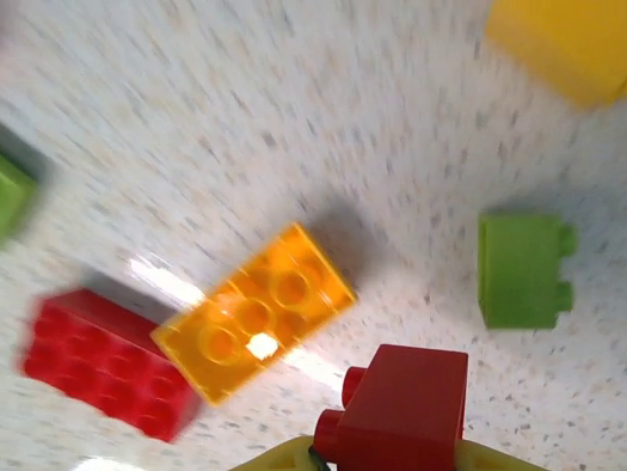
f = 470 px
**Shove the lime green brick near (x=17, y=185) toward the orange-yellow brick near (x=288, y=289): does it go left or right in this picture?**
right

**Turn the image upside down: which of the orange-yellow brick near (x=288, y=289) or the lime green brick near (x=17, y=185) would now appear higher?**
the orange-yellow brick

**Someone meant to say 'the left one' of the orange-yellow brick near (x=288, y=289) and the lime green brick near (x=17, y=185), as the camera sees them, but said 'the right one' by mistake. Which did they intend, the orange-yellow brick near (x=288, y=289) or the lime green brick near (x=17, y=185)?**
the lime green brick

